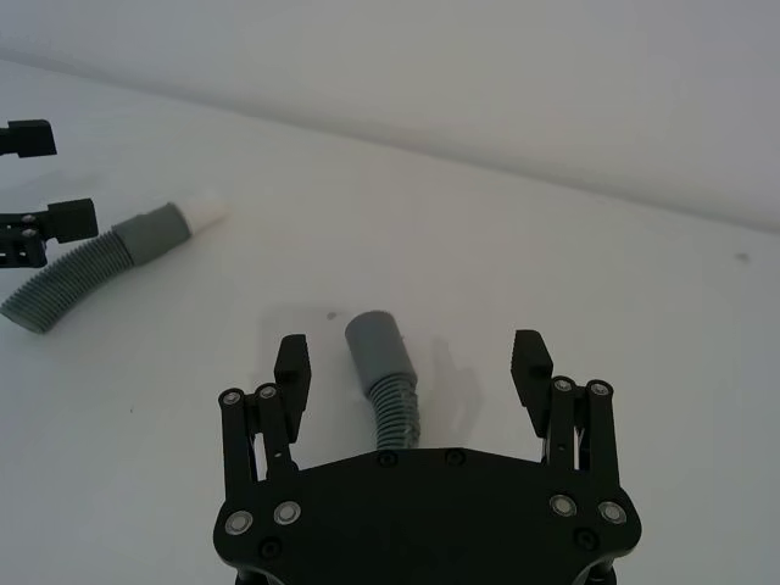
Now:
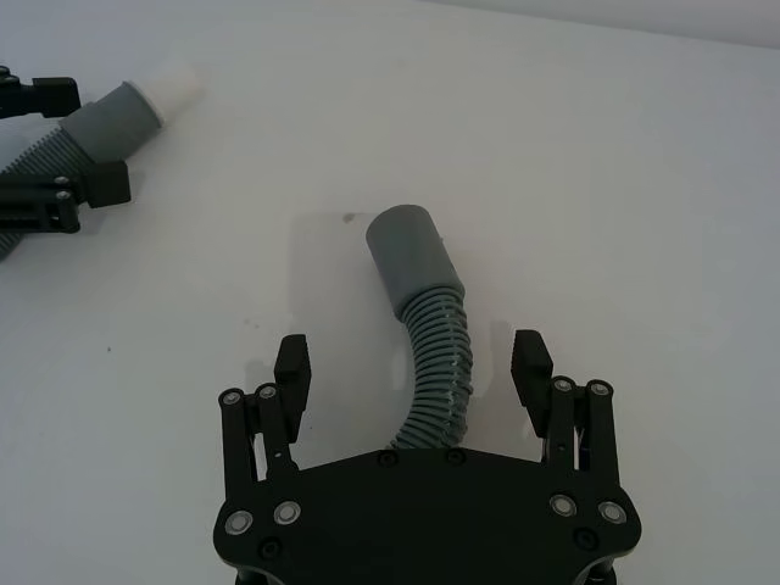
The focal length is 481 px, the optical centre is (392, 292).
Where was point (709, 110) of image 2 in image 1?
[610, 253]
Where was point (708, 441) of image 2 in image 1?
hidden
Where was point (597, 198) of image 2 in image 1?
[524, 314]
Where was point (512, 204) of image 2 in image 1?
[459, 315]
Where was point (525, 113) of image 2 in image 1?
[473, 245]
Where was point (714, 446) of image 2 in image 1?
hidden
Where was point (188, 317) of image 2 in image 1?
[197, 388]
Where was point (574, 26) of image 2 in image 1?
[515, 180]
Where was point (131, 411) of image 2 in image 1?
[144, 462]
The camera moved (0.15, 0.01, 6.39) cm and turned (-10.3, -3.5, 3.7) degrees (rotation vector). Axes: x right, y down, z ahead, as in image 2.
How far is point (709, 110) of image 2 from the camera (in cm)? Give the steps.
Match in image 1: (610, 253)
Lens distortion: small
With the camera's turn undone = (610, 253) rotated by (10.3, 3.5, -3.7) degrees = (649, 145)
Disparity in x = 649 − 709 = -60 px
Pixels from centre = 649 − 392 = 257 px
Depth = (focal length × move right − pixels from centre × move ahead) ÷ disparity = (481 × 0.15 − 257 × 6.39) ÷ (-60) = (72.15 − 1642.23) ÷ (-60) = -1570.08 ÷ (-60) = 26.2 cm
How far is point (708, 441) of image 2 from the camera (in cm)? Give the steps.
Match in image 1: hidden, so can't triangulate
Depth by eye ≈ 18.3 cm
